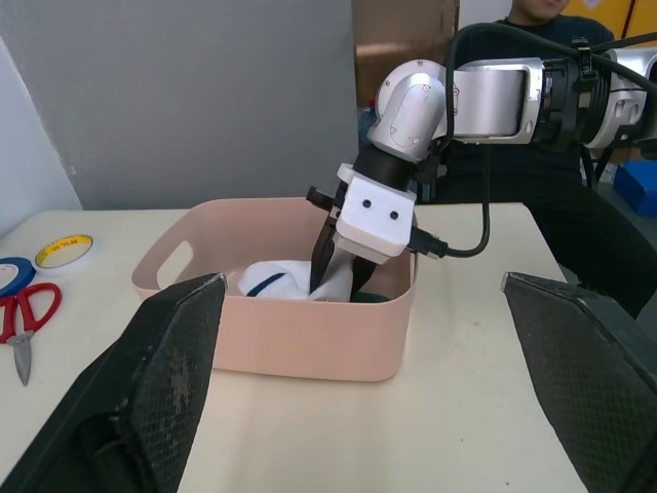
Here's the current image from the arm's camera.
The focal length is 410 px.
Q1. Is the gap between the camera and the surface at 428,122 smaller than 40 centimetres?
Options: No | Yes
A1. Yes

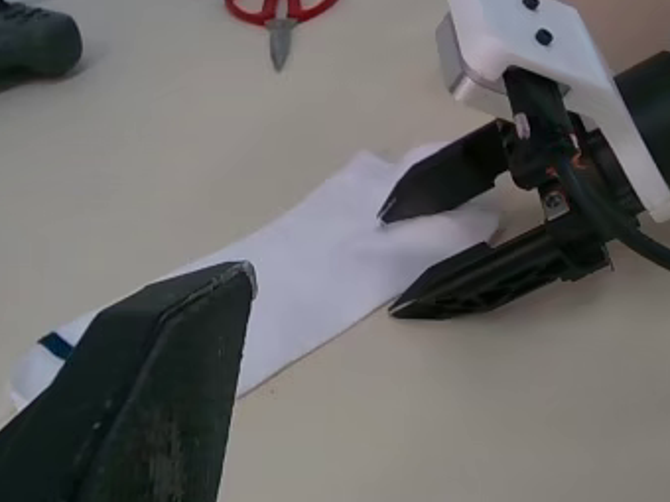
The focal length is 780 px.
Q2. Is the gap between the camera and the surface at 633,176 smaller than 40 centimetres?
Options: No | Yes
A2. Yes

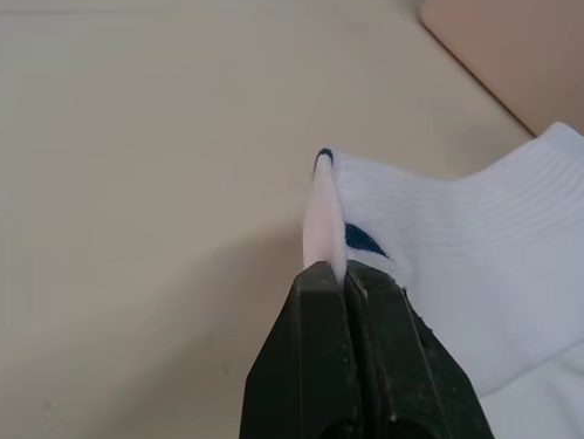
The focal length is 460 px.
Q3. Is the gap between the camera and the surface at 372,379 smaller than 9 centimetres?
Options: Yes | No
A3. Yes

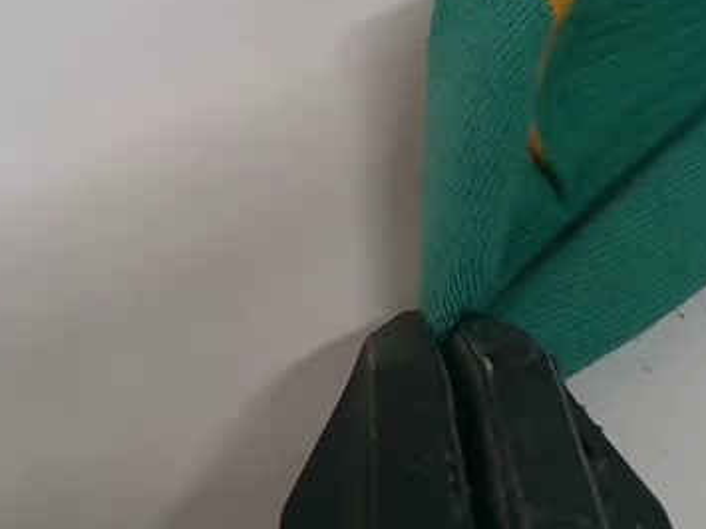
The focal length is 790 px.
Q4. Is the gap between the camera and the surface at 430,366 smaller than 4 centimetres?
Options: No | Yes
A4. No

